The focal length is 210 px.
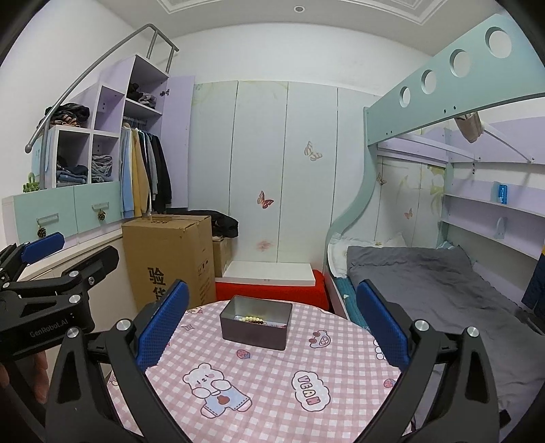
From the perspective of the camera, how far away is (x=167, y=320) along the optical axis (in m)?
0.082

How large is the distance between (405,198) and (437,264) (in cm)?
63.0

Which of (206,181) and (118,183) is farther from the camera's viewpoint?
(206,181)

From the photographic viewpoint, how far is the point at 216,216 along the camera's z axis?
1343mm

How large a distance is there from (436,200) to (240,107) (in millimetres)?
1858

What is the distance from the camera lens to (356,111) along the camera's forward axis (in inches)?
55.21

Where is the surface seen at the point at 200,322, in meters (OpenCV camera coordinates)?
(-0.175, 0.247, 0.456)

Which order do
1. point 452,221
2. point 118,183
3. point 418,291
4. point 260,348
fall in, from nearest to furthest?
point 260,348, point 418,291, point 118,183, point 452,221

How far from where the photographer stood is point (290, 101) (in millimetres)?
1422

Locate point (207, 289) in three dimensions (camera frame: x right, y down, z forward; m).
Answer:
(-0.370, 0.392, 1.144)

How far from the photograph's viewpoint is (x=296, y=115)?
56.77 inches

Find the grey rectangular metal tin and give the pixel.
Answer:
[255,322]

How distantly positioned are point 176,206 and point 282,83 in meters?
1.280

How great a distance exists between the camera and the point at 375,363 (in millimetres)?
322

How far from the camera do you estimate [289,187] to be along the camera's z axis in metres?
1.557

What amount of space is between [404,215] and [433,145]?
2.209 ft

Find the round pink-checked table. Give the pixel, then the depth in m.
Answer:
(273, 375), 0.316 m

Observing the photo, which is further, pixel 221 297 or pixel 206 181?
pixel 206 181

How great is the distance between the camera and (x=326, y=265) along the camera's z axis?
1.587 m
